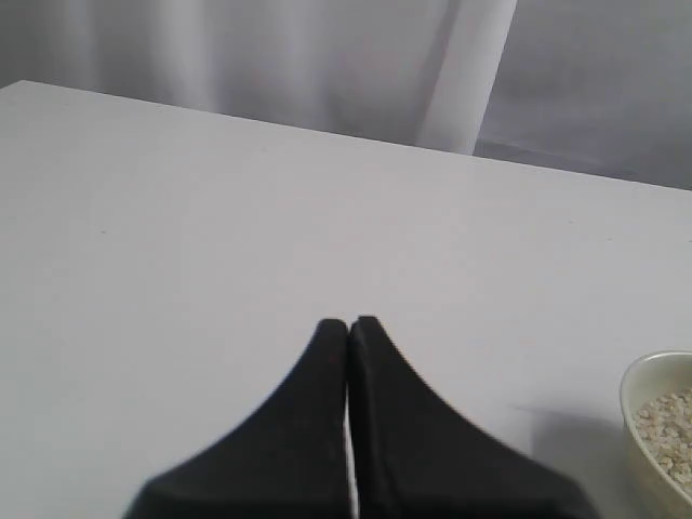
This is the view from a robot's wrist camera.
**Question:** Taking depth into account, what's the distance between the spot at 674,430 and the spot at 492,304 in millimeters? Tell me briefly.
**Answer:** Somewhere around 146 mm.

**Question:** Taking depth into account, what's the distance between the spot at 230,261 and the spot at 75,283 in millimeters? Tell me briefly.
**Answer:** Somewhere around 112 mm.

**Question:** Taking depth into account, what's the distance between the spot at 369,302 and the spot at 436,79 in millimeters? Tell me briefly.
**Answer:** Somewhere around 353 mm.

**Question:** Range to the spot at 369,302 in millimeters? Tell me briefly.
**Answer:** Around 404 mm.

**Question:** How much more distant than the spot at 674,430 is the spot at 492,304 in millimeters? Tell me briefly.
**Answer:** The spot at 492,304 sits 117 mm further back.

